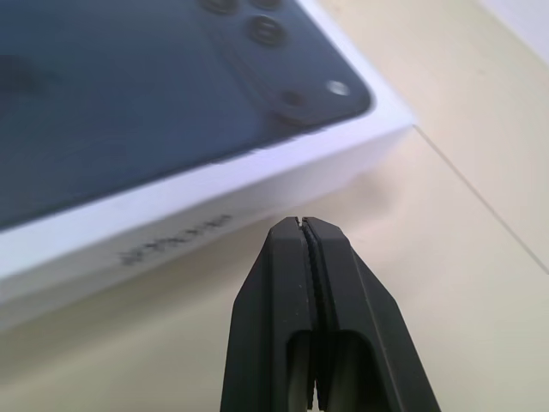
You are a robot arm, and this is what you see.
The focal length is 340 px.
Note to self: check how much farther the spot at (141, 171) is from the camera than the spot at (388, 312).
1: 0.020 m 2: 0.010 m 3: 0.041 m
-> 1
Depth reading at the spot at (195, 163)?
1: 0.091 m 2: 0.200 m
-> 1
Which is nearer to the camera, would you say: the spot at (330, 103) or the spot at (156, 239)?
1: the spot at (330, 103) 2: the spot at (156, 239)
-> 2
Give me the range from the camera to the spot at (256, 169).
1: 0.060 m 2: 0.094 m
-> 2
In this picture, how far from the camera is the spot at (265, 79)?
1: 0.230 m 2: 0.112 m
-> 2
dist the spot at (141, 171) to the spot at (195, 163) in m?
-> 0.014 m
